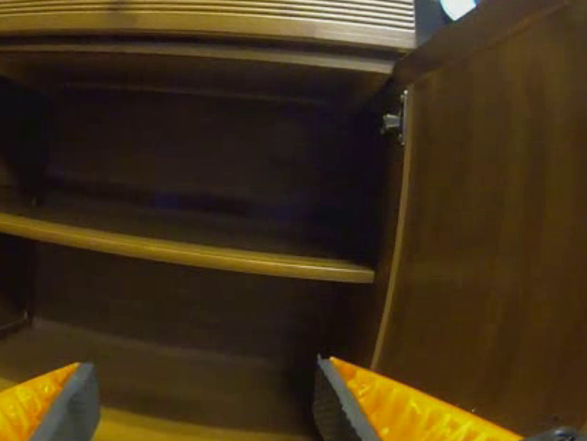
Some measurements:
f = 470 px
Between pixel column 371, row 98 and pixel column 149, row 289, the greater distance from the camera belongs to pixel column 149, row 289.
From the viewpoint of this photo, pixel column 165, row 252 is 50 centimetres away.
In this image, the depth of pixel column 414, row 189 is roughly 42 centimetres.
The camera is separated from pixel column 141, row 333 by 91 centimetres.
From the lens, pixel column 81, row 174 is about 86 centimetres away.
